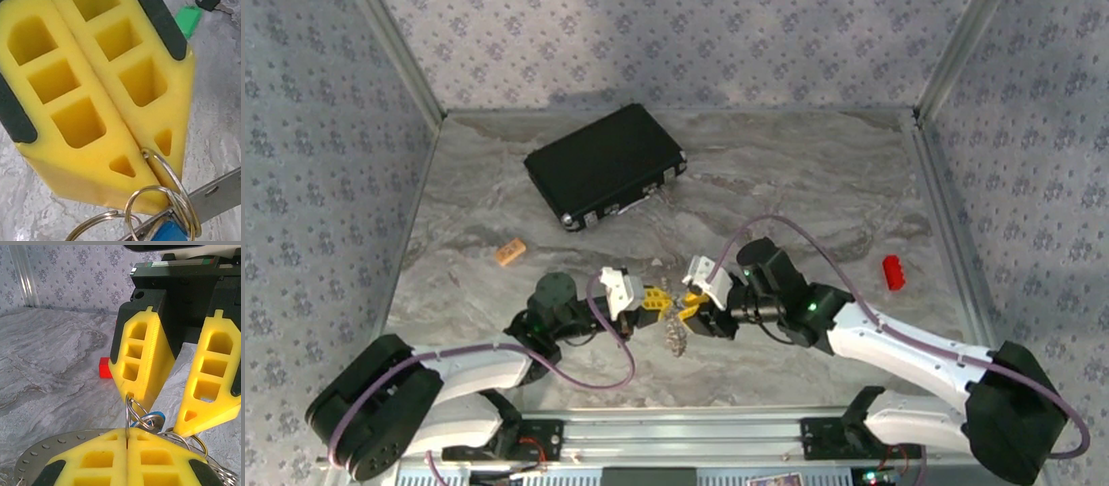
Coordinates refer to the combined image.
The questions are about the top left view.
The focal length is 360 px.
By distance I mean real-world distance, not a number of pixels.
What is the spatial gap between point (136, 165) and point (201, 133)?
19.8 centimetres

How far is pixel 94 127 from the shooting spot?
96mm

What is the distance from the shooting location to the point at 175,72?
0.092 metres

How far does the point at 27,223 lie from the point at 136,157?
7.68 inches

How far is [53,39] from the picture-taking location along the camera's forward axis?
3.55 inches

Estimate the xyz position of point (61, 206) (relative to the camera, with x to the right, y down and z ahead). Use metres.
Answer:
(-0.042, 0.062, 0.260)

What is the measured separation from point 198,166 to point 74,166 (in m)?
0.189

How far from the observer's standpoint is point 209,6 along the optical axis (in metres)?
0.354

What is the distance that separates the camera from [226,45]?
0.323m

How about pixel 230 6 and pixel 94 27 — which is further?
pixel 230 6

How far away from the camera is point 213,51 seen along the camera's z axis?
1.056 feet

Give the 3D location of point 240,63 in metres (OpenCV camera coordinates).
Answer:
(0.103, -0.049, 0.309)

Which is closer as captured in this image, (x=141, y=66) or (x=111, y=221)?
(x=141, y=66)

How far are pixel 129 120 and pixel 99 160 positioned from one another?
1.2 centimetres

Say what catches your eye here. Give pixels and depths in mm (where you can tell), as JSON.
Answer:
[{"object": "green key", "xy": [189, 19], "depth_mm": 346}, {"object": "small split ring", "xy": [168, 176]}, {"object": "keyring", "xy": [187, 216]}]

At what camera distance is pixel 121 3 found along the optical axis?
9.4 cm

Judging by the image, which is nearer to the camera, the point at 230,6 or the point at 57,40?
the point at 57,40

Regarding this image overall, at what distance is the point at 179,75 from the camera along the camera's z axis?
0.302ft
